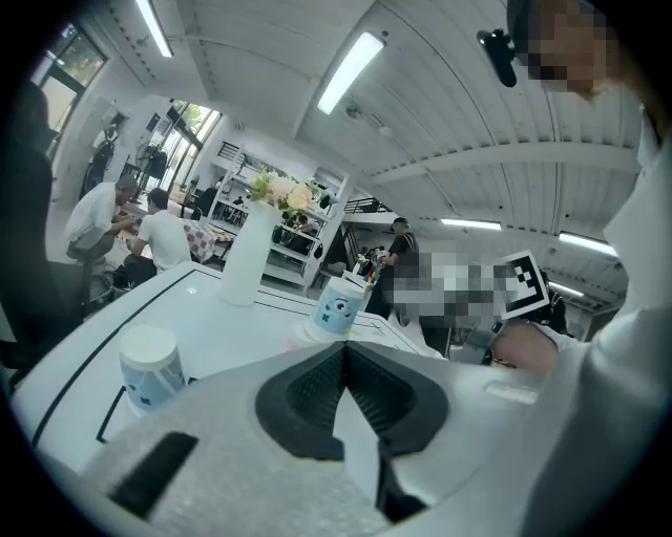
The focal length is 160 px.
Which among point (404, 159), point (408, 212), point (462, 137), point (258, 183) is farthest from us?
point (408, 212)

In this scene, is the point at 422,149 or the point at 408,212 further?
the point at 408,212

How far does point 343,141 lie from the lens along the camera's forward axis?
2500 mm

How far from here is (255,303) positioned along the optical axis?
0.370 meters

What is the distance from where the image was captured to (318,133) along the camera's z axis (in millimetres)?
2509

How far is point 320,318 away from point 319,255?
266.7cm

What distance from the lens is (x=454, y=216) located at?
3269 millimetres

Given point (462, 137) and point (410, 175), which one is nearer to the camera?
point (462, 137)

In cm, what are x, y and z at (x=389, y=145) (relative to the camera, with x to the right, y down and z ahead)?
(76.9, -195.3, 217.7)

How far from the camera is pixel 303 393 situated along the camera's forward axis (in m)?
0.072

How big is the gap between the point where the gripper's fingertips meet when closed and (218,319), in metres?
0.284

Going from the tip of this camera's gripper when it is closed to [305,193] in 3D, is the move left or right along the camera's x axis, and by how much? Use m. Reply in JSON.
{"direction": "left", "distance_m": 0.082}

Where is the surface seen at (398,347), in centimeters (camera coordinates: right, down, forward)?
(18.3, 27.1, 46.4)

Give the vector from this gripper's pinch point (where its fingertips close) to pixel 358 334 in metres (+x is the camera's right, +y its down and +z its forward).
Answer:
(0.043, 0.160, 0.351)

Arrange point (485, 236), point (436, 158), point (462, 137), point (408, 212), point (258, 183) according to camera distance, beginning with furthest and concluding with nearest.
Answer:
point (408, 212) → point (485, 236) → point (436, 158) → point (462, 137) → point (258, 183)

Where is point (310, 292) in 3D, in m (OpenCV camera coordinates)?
(-0.632, 0.554, 3.114)

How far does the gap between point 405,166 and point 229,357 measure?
3.234 m

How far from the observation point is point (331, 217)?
119.82 inches

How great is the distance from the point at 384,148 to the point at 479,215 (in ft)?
7.799

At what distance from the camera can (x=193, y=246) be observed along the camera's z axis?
45.65 inches

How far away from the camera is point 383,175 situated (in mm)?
3012

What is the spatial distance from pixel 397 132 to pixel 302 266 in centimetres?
304.2

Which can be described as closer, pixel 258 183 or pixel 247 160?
pixel 258 183

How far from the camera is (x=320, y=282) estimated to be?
3.747 m

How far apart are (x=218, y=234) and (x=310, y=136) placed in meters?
2.703

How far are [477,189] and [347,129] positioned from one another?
2400 millimetres

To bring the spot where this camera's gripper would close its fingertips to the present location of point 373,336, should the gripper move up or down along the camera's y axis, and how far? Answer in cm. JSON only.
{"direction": "down", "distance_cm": 17.9}
